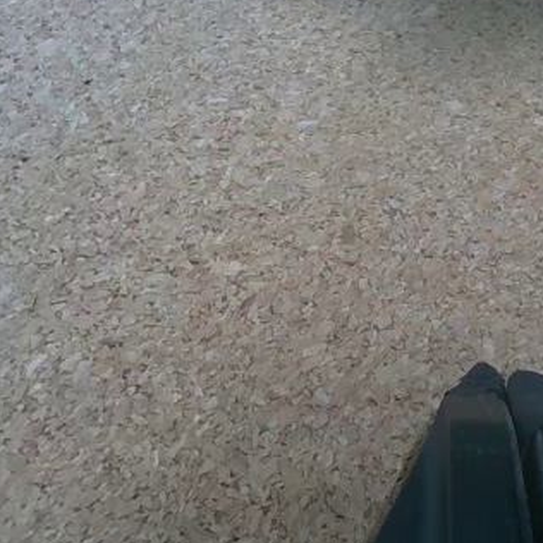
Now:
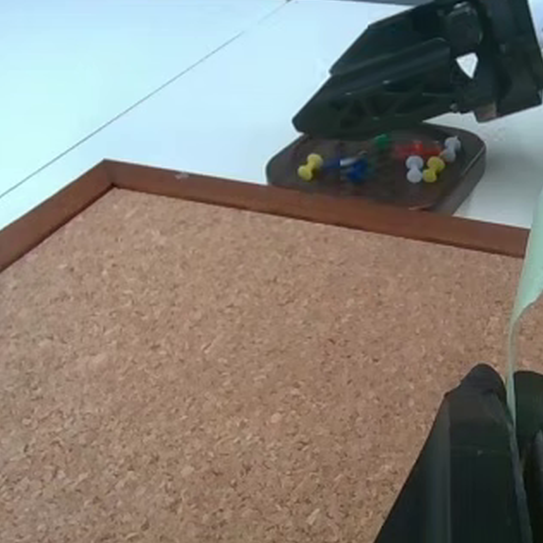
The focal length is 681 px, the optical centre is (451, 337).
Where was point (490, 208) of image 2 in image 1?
out of view
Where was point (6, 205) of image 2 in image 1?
out of view
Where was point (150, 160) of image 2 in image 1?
out of view
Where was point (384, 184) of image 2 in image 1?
out of view
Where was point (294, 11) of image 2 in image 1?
out of view
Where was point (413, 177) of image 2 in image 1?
out of view
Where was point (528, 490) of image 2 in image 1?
on the gripper
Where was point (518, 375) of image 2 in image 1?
on the gripper
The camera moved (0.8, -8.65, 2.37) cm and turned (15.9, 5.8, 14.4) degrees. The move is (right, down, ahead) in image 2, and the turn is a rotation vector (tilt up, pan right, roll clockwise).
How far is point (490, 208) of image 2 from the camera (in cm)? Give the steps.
Same point in image 1: out of view, so can't triangulate
Depth ≈ 30.0 cm
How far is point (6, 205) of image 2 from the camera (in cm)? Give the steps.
Same point in image 1: out of view, so can't triangulate
Depth ≈ 29.6 cm
